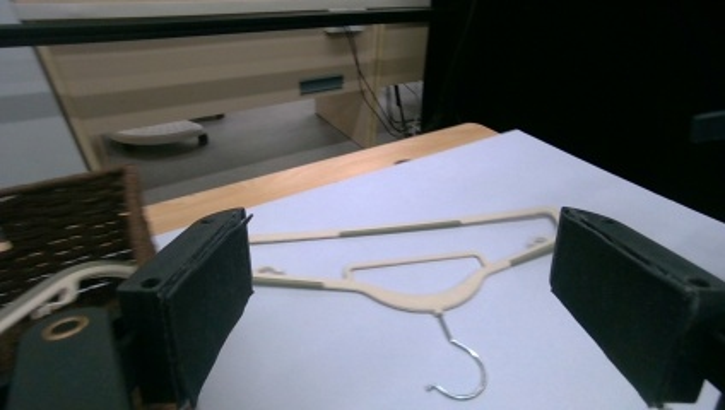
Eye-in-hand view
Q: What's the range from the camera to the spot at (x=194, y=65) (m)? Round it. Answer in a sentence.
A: The z-distance from the camera to the spot at (x=194, y=65) is 1.29 m.
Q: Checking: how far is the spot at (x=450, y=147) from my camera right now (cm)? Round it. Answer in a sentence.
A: The range from the camera to the spot at (x=450, y=147) is 67 cm.
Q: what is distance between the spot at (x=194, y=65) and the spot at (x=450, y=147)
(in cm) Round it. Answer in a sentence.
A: The distance of the spot at (x=194, y=65) from the spot at (x=450, y=147) is about 105 cm.
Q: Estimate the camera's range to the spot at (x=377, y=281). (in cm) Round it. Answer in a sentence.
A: In camera coordinates, the spot at (x=377, y=281) has a depth of 37 cm.
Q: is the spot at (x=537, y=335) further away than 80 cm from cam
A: No.
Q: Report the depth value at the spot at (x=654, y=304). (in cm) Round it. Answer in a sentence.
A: The spot at (x=654, y=304) is at a depth of 6 cm.
